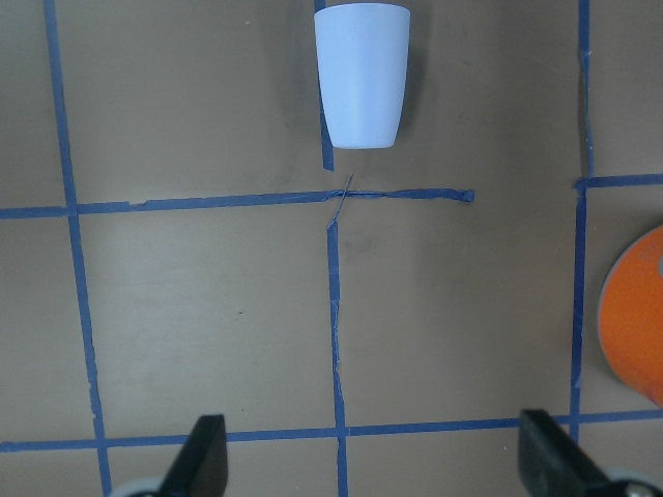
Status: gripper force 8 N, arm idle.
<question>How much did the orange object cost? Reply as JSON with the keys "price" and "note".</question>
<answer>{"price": null, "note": "The price can't be told from the photo."}</answer>
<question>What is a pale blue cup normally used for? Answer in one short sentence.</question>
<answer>It is normally used for holding drinks.</answer>
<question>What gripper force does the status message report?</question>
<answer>8 N</answer>
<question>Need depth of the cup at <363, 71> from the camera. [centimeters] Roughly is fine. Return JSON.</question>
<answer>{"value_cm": 38}</answer>
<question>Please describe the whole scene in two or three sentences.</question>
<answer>A flat grey-brown surface is marked with strips of blue tape that form a rough grid. A pale blue, tapered item lies near the top, and part of a round orange object shows at the right edge. Dark gripper fingers are visible in the bottom corners.</answer>
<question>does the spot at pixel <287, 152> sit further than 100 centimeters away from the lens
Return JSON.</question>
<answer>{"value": false}</answer>
